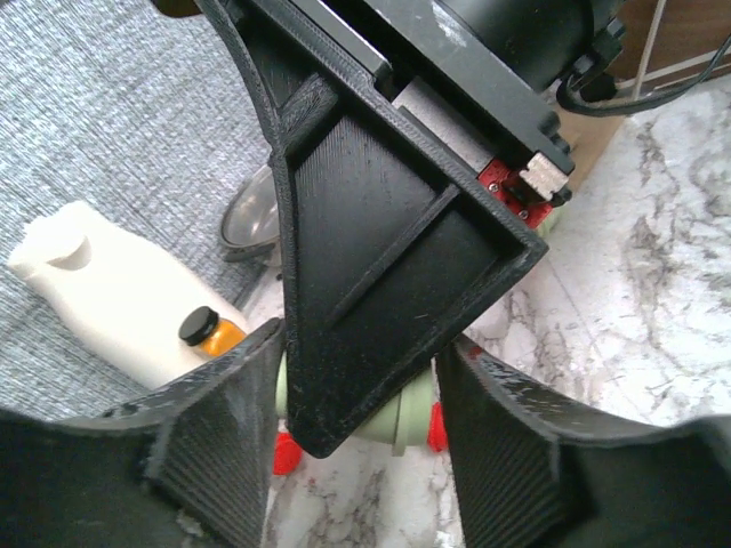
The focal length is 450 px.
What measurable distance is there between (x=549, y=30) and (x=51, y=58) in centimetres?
62.6

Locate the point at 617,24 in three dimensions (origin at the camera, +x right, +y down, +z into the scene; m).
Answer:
(0.071, -0.070, 0.124)

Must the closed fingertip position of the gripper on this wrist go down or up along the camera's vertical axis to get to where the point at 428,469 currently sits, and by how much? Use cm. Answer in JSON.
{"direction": "down", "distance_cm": 12.8}

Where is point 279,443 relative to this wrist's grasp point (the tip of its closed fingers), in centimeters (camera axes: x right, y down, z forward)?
(-6.9, 12.8, 23.8)

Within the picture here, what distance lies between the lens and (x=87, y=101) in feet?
1.84

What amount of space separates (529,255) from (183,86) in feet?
2.31

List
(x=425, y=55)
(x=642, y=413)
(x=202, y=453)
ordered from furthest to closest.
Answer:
(x=642, y=413) > (x=425, y=55) > (x=202, y=453)

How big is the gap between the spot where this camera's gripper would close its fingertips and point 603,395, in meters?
0.24

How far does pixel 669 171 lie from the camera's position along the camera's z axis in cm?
40.3

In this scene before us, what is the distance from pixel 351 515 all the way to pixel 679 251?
327 millimetres

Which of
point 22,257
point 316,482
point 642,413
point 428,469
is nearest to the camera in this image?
point 642,413

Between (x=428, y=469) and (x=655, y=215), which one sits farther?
(x=655, y=215)

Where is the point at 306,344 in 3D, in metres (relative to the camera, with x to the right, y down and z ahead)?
(-0.015, 0.018, 0.116)

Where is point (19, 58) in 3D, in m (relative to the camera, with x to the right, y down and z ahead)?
(-0.393, -0.247, 0.505)

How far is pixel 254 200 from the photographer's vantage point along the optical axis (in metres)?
0.71

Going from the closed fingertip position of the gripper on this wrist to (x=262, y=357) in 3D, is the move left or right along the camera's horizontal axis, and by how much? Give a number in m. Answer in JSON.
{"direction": "left", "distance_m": 0.019}

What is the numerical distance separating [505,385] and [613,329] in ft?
0.95

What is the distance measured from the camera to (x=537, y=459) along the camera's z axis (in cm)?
5.6

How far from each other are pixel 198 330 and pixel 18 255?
17.4cm

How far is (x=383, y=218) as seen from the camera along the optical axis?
0.358 feet

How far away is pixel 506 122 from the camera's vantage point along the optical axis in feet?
0.33

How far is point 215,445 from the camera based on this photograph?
0.08 meters

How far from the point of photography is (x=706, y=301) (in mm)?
310

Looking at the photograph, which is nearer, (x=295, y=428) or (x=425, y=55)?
(x=425, y=55)

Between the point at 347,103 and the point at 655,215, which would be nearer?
the point at 347,103

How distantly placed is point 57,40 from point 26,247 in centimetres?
29.1

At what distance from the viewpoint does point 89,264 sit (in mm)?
419
